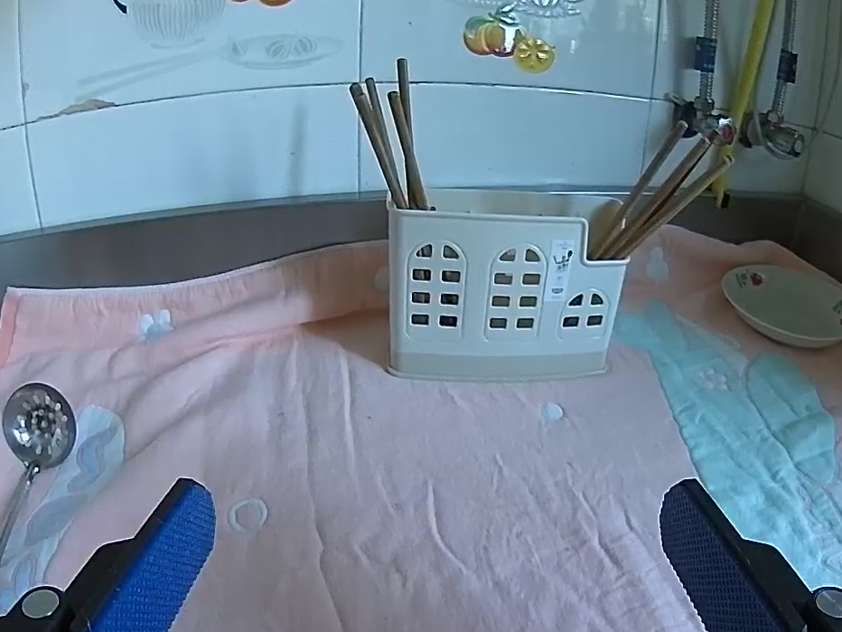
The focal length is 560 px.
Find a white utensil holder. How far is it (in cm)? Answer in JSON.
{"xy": [500, 292], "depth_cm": 42.4}
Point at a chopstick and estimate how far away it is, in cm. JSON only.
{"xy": [614, 231], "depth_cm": 43.4}
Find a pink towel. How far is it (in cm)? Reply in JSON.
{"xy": [439, 618], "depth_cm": 26.3}
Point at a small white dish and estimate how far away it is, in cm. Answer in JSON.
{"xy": [795, 308], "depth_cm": 58.0}
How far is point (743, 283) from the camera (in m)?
0.616
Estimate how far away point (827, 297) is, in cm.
57.5
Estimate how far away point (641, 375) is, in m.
0.473
